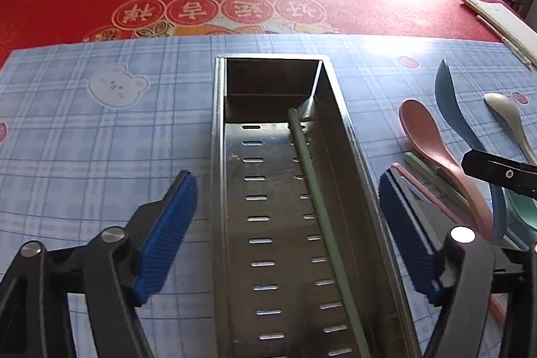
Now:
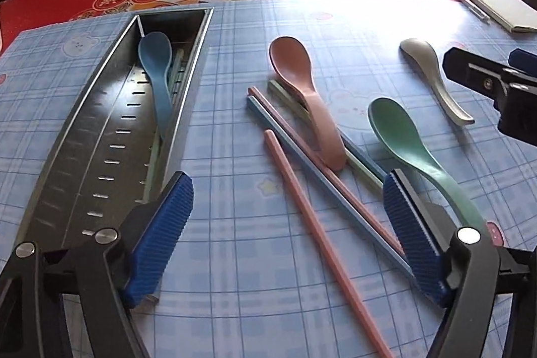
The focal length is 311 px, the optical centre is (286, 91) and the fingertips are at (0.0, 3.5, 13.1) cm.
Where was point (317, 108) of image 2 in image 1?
[468, 184]
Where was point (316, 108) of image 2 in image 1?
[467, 184]
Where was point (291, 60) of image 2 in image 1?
[421, 128]
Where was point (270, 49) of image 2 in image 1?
[399, 114]
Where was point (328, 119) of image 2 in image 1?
[480, 196]
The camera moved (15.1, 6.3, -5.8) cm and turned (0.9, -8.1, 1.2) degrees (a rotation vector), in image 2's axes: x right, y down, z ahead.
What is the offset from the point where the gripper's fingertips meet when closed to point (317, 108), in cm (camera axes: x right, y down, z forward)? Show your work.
Same point in image 1: (468, 184)
Lens distortion: too large to triangulate
Depth ≈ 23.8 cm
Right of the camera = (x - centre x) * depth / focal length = (317 - 286) * 23.8 / 311 = 2.4 cm
Down from the camera = (y - centre y) * depth / focal length = (108 - 91) * 23.8 / 311 = 1.3 cm
From the fingertips = (right, down, depth) - fingertips = (2.4, 1.3, 23.8) - (0.0, 3.5, 13.1) = (2.4, -2.2, 10.7) cm
Between the fingers? no
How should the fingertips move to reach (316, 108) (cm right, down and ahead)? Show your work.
Same point in image 1: (467, 184)
Lens distortion: too large to triangulate
Depth ≈ 23.8 cm
Right of the camera = (x - centre x) * depth / focal length = (316 - 286) * 23.8 / 311 = 2.3 cm
Down from the camera = (y - centre y) * depth / focal length = (108 - 91) * 23.8 / 311 = 1.3 cm
From the fingertips = (right, down, depth) - fingertips = (2.3, 1.3, 23.8) - (0.0, 3.5, 13.1) = (2.3, -2.2, 10.7) cm
Between the fingers? no
